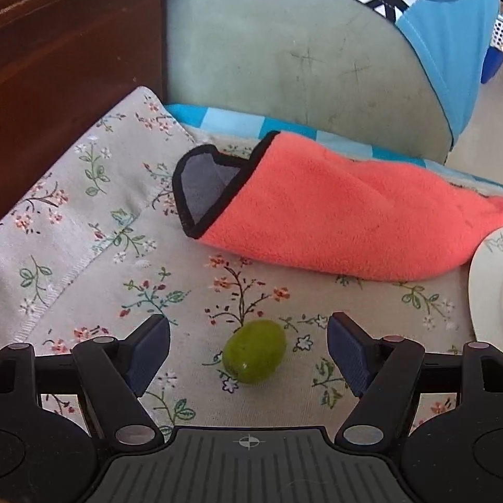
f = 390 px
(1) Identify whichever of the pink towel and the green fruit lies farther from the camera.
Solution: The pink towel.
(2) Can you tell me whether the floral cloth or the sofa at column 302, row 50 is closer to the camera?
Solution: The floral cloth.
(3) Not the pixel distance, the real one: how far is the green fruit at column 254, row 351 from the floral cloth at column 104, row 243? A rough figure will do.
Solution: 13 cm.
